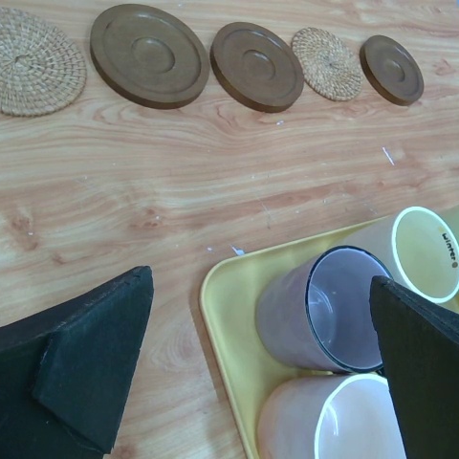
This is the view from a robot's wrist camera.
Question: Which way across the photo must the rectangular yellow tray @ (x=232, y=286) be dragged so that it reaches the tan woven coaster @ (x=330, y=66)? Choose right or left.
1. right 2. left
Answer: 1.

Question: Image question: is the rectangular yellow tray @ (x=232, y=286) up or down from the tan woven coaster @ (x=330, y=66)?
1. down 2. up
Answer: 1.

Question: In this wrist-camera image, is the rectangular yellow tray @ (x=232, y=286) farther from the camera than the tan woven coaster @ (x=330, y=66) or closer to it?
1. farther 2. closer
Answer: 2.

